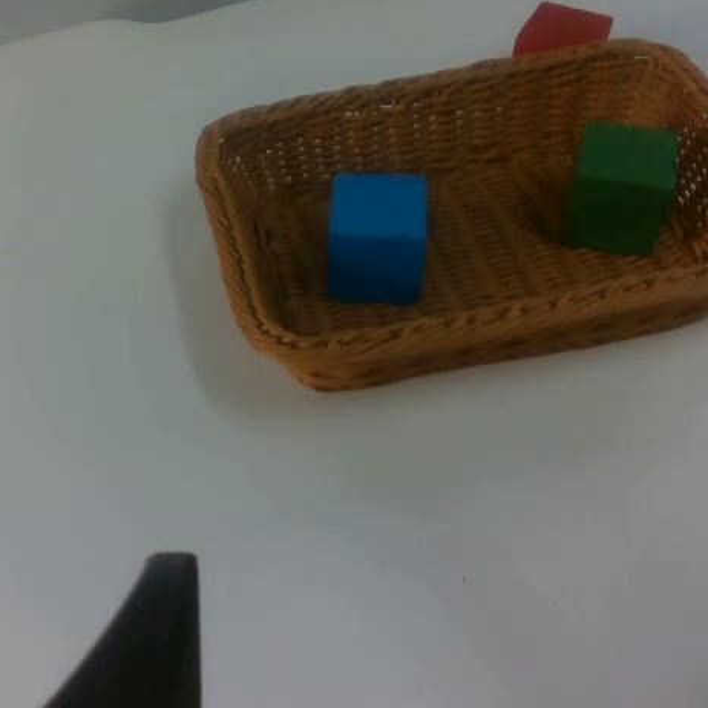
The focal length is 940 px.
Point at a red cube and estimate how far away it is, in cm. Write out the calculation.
Position in the image: (557, 26)
Endpoints: (522, 31), (606, 15)
Size in the image = sqrt((606 - 522)^2 + (31 - 15)^2) = 86 px
Actual size ≈ 5.6 cm
Distance = focal length * actual size / size in the image = 940 * 5.6 / 86 = 61.2 cm
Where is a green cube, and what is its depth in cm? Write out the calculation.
Position in the image: (621, 198)
Endpoints: (612, 252), (633, 127)
Size in the image = sqrt((633 - 612)^2 + (252 - 127)^2) = 127 px
Actual size ≈ 6.8 cm
Distance = focal length * actual size / size in the image = 940 * 6.8 / 127 = 50.3 cm
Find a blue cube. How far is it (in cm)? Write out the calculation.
Position in the image: (379, 216)
Endpoints: (377, 175), (377, 302)
Size in the image = 302 - 175 = 127 px
Actual size ≈ 6.8 cm
Distance = focal length * actual size / size in the image = 940 * 6.8 / 127 = 50.3 cm
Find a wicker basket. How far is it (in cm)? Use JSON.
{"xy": [491, 129], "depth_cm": 57.3}
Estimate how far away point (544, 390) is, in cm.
48.6
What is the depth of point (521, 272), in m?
0.53
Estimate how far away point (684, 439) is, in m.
0.46
